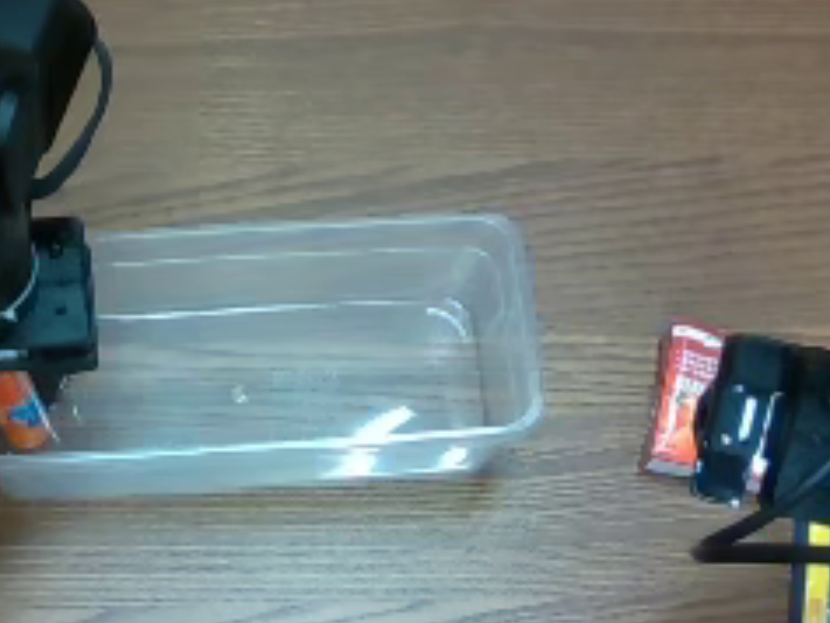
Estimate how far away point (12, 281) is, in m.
0.68
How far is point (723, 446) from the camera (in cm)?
62.8
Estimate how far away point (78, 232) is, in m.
0.74
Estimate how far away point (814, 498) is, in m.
0.61
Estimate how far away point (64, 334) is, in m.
0.72
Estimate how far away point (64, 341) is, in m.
0.72
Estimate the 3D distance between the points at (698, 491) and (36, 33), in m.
0.32
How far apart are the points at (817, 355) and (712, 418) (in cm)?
4.6
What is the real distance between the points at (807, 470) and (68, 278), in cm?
32.7
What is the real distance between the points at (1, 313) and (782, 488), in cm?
32.9
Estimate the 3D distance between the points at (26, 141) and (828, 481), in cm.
32.9
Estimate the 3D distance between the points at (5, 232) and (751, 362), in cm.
29.9
